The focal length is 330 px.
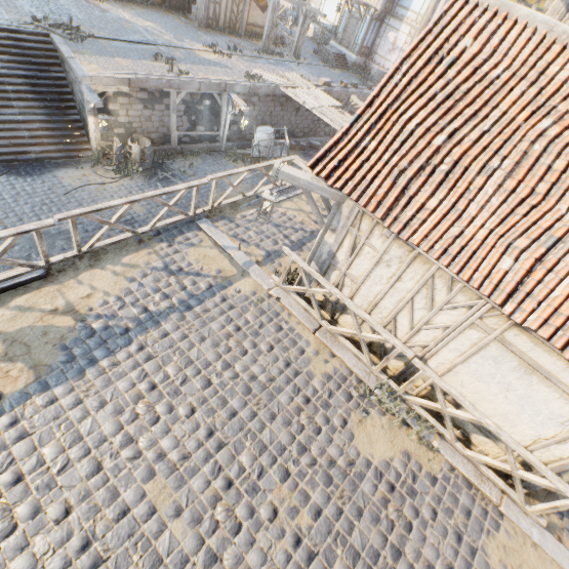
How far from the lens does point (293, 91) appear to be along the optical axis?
56.9 ft

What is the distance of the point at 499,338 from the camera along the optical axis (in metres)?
5.35

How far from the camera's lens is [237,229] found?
9.04 m

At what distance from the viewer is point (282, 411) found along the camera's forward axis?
6.05 metres

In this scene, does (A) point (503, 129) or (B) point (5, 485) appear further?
(A) point (503, 129)

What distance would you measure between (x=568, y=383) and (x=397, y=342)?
252 cm

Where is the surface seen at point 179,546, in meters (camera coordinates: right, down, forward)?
(-1.40, 3.50, 4.41)

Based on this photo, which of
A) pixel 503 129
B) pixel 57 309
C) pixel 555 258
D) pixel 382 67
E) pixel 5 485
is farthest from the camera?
pixel 382 67

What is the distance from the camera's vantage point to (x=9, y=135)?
12712 mm

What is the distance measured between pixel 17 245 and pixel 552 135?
546 inches

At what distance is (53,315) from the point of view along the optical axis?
234 inches

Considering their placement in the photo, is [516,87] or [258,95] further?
[258,95]

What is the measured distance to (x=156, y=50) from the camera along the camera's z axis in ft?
53.4

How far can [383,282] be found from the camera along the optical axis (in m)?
6.36

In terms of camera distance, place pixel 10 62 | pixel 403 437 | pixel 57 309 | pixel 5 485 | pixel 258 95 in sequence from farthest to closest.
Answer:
pixel 258 95 > pixel 10 62 > pixel 403 437 > pixel 57 309 > pixel 5 485

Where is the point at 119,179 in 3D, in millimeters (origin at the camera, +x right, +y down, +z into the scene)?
(-7095, -4494, 13920)

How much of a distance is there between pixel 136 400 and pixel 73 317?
2.05 m

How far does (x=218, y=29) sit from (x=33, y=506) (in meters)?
26.9

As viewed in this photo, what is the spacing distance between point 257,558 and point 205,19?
27.3 metres

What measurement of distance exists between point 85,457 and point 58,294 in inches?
122

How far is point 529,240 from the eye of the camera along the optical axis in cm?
504

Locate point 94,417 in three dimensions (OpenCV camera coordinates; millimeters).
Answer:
(-2948, 2067, 5081)

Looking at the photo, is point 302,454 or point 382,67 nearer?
point 302,454
